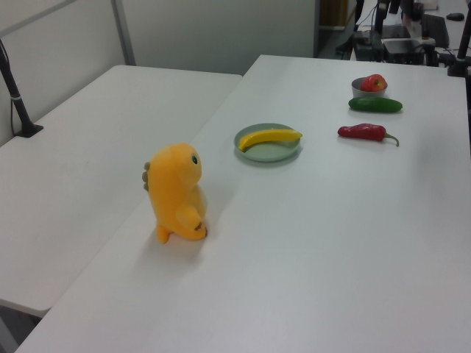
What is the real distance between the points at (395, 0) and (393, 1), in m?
0.006
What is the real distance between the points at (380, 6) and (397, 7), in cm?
10.1
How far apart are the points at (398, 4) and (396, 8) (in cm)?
1.0
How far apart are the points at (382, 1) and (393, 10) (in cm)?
11.6
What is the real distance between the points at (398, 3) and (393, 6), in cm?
1.5
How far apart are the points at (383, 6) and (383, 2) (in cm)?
1.9
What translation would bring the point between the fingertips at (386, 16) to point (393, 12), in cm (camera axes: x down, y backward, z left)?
-2.2, -2.8, -2.7
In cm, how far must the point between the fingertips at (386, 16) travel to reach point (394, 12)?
4.5
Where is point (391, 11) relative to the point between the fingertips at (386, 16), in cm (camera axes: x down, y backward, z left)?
-2.4, -3.0, -2.3
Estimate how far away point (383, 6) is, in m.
1.078
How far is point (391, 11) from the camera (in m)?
1.168
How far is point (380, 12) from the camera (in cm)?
108.8
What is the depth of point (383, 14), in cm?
108.7
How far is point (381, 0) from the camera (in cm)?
106.1
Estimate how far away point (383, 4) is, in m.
1.078
